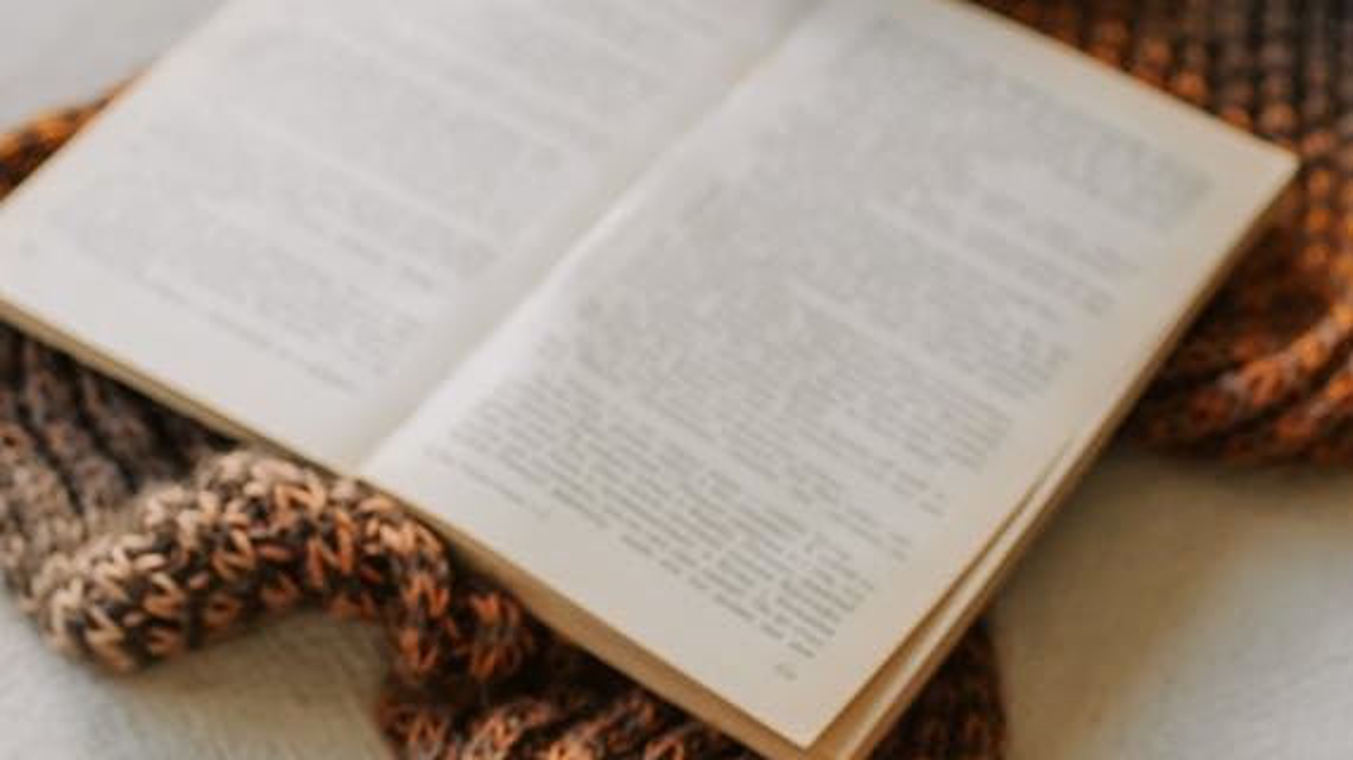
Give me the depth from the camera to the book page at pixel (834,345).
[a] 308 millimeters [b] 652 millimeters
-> [b]
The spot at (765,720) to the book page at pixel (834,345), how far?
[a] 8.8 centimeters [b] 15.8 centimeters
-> [a]
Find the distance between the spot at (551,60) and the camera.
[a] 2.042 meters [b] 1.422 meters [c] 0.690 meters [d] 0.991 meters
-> [c]
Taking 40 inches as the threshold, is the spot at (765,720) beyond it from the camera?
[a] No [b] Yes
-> [a]
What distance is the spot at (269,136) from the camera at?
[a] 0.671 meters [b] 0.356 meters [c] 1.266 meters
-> [a]
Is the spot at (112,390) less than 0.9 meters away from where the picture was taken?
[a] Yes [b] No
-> [a]
